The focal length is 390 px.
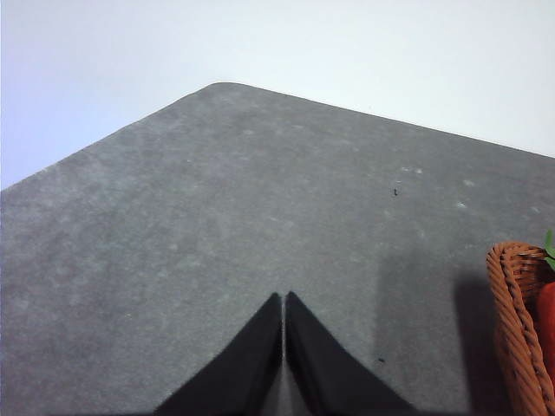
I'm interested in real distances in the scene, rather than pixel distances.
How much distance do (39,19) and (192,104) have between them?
0.417m

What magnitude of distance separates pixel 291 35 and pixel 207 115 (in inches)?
9.16

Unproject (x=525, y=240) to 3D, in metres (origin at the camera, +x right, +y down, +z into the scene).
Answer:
(0.260, 0.036, 0.434)

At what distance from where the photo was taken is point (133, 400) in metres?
0.219

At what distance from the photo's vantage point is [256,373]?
3.17 inches

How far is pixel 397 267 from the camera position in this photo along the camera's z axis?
35.9 centimetres

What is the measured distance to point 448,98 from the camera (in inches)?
27.22

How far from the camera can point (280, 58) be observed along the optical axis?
2.380 ft

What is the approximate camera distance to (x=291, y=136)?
585mm

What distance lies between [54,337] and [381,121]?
614 millimetres

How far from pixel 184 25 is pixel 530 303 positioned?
0.706m

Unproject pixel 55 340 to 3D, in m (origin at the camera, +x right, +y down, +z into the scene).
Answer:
(-0.143, 0.081, 0.242)

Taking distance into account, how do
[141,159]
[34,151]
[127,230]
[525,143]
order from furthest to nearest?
[34,151], [525,143], [141,159], [127,230]

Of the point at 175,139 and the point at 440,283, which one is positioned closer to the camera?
the point at 440,283

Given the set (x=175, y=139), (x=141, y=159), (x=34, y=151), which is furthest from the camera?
(x=34, y=151)

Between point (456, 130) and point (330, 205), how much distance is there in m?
0.406

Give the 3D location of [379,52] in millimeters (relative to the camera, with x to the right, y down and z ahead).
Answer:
(156, -268, 683)

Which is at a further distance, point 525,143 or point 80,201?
point 525,143

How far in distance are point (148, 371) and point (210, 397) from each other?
18.8 cm

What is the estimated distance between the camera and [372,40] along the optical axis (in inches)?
26.59

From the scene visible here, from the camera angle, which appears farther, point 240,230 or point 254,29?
point 254,29

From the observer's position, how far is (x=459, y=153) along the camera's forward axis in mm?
636

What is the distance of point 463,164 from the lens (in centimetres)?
59.6
